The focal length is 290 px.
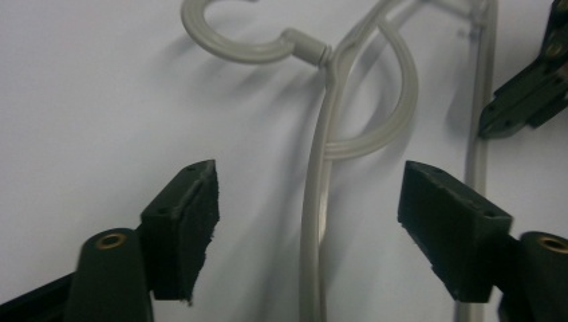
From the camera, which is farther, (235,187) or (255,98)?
(255,98)

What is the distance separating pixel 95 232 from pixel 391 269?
0.449 ft

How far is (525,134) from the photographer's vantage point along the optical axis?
18.6 cm

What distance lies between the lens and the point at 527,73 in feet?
0.490

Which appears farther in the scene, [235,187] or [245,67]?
[245,67]

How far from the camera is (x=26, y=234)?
127 millimetres

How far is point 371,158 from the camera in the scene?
0.543ft

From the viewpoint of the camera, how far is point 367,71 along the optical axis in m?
0.201

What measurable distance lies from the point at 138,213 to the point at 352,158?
11.4cm

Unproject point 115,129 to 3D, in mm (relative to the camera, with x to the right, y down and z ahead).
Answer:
(-92, -17, 159)

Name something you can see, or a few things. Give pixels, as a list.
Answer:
- hanger (326, 126)

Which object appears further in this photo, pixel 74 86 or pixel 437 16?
pixel 437 16

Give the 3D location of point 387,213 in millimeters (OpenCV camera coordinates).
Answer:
(53, 27, 150)

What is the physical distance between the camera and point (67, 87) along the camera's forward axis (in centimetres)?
17.0

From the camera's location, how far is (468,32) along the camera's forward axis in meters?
0.235

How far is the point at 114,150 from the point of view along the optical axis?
152mm

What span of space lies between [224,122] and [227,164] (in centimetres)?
2.8

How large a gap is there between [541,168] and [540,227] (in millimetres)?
41
